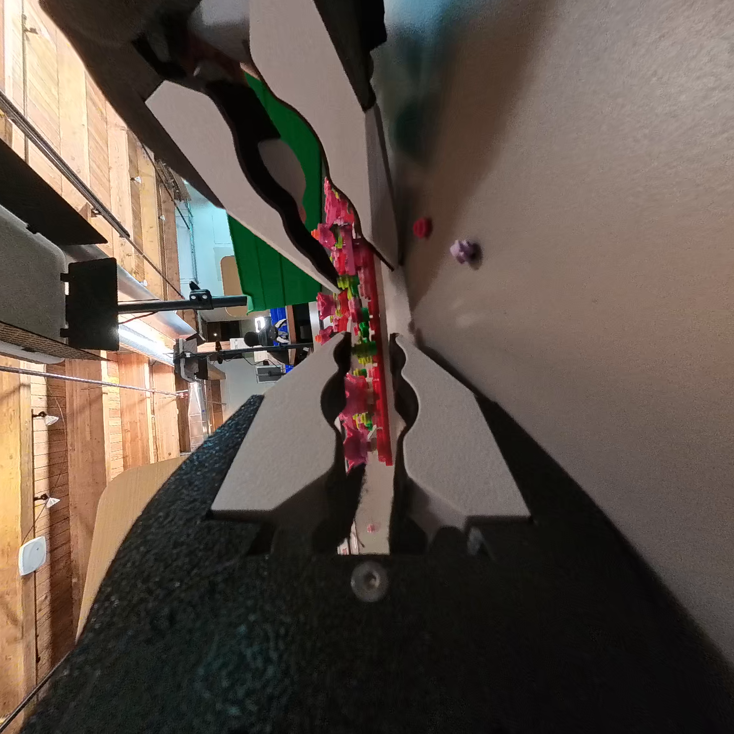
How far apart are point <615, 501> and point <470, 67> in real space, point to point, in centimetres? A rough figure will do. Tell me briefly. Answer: Going straight from point <615, 501> to point <470, 67> covers 12cm.
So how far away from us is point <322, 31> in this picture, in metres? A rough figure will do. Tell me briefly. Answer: Measured from the camera, point <322, 31> is 0.09m away.
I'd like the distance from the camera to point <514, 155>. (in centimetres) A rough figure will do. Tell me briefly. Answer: Along the camera's viewing axis, point <514, 155> is 8cm out.
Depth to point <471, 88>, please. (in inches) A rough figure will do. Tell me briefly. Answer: The z-distance from the camera to point <471, 88> is 4in.
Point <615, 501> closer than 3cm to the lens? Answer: No
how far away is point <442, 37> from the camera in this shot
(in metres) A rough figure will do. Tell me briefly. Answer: Seen from the camera, point <442, 37> lies at a depth of 0.10m.
